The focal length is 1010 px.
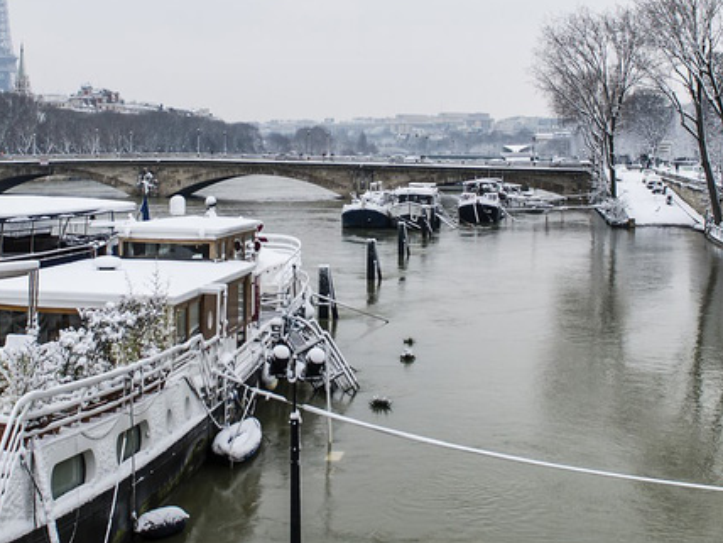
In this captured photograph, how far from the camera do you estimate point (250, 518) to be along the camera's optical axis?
17.4m

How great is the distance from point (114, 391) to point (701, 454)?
41.1ft

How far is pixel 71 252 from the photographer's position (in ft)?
80.7

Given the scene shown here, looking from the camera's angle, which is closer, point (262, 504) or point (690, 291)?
point (262, 504)

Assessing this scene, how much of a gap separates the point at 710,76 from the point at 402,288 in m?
19.8

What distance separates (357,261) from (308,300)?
23611mm

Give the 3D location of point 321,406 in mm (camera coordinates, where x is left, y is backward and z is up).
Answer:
(994, -24650, -3174)

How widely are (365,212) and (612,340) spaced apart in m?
36.6

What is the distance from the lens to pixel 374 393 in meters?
25.9

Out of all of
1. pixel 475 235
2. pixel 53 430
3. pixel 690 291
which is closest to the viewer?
pixel 53 430

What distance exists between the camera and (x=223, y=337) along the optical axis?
2132 cm

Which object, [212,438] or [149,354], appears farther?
[212,438]

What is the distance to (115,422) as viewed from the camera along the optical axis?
47.6 ft

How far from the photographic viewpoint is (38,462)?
1196 cm

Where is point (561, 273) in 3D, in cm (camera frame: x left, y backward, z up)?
(-951, -4936, 3)

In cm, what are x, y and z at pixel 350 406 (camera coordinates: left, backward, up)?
(31, -2461, -316)

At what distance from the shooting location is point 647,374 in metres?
28.5

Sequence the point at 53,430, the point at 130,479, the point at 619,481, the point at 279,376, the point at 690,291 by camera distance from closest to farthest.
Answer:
the point at 53,430, the point at 130,479, the point at 619,481, the point at 279,376, the point at 690,291

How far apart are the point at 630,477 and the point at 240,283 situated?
32.3 ft

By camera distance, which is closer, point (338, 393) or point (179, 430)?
point (179, 430)

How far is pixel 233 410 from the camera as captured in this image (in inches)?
853

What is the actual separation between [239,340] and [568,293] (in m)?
23.2

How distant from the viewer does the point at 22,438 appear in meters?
11.9
